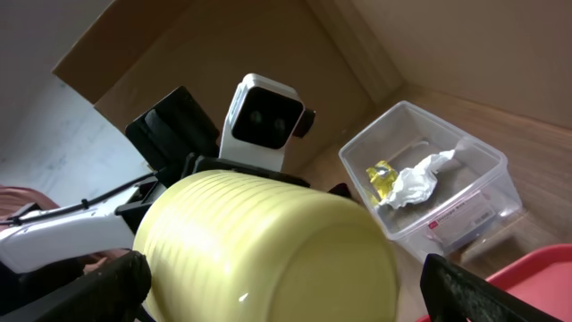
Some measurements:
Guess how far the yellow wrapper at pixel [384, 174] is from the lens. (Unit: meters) 0.562 meters
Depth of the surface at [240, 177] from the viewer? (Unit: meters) 0.125 meters
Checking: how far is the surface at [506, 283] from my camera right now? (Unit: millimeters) 346 millimeters
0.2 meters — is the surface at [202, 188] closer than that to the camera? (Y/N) Y
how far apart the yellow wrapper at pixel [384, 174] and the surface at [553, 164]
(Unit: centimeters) 24.4 centimeters
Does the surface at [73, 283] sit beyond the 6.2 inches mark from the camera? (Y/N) N
